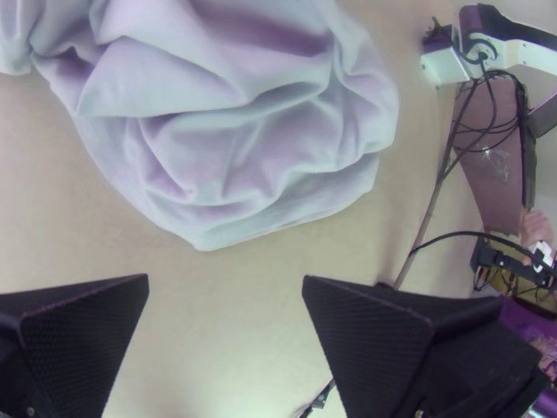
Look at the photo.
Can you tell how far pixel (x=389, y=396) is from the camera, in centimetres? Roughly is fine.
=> 5 cm from the camera.
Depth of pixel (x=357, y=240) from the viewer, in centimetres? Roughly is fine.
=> Pixel (x=357, y=240) sits about 27 cm away.
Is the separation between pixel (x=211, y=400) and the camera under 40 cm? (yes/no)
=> Yes
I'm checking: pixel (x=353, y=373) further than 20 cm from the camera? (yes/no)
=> No
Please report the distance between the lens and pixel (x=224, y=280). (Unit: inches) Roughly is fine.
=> Its depth is about 8 in.
